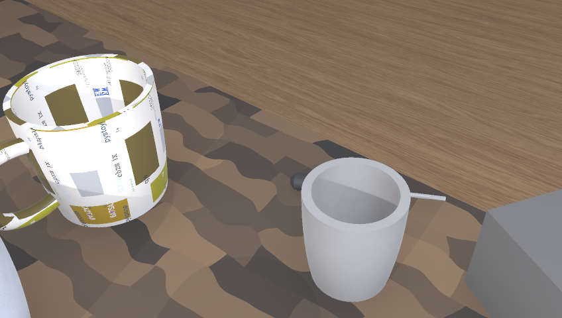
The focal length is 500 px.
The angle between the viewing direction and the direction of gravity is 51°.
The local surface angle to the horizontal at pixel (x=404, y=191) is 0°.
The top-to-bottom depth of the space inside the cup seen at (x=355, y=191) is 6 centimetres.
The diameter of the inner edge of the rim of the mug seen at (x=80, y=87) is 8 centimetres.
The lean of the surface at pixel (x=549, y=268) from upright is 90°.
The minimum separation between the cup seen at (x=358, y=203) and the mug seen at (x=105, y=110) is 10 centimetres.
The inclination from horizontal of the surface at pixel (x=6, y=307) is 86°.
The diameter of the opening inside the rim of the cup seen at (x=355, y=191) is 4 centimetres.
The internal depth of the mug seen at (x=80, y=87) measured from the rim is 7 centimetres.
